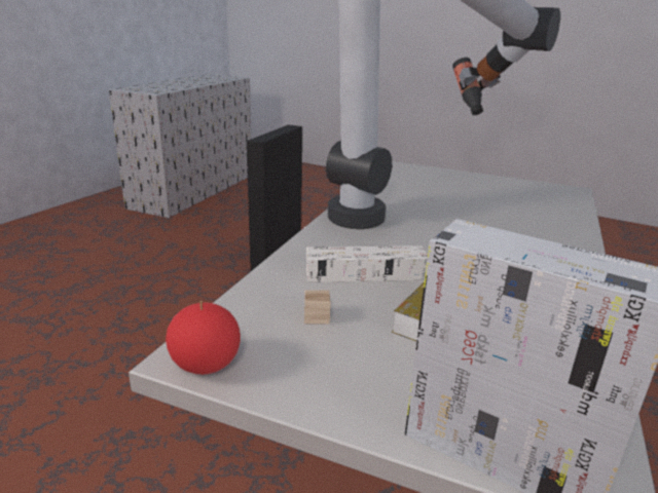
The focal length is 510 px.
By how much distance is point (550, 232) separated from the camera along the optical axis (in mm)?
996

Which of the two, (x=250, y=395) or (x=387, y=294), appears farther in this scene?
(x=387, y=294)

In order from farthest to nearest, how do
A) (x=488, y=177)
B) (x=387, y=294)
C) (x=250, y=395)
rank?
1. (x=488, y=177)
2. (x=387, y=294)
3. (x=250, y=395)

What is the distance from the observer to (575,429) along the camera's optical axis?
400 millimetres

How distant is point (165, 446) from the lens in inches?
51.99

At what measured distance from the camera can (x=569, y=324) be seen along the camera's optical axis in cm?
37.4

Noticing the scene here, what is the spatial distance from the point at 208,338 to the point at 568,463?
35.2 cm

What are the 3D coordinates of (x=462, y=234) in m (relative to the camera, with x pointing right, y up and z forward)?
(0.111, 0.010, 0.428)

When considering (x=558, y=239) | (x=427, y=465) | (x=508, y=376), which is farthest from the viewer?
(x=558, y=239)

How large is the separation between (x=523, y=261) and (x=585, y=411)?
12.4cm

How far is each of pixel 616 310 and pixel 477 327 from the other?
10.3 centimetres

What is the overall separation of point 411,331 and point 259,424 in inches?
8.94

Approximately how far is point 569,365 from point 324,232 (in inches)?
24.10

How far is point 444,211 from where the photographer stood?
1084 millimetres

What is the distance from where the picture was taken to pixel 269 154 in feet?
6.611

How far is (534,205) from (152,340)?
127.8cm

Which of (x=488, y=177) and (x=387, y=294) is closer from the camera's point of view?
(x=387, y=294)

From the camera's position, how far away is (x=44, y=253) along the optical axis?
230.2cm

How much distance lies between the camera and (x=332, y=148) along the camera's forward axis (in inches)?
38.10

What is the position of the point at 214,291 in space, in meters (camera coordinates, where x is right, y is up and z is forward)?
(-0.459, -0.179, 2.049)

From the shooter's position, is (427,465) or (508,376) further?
(427,465)

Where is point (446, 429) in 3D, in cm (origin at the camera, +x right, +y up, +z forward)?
(10.8, -16.9, 47.1)

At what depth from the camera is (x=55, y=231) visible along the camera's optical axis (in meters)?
2.521
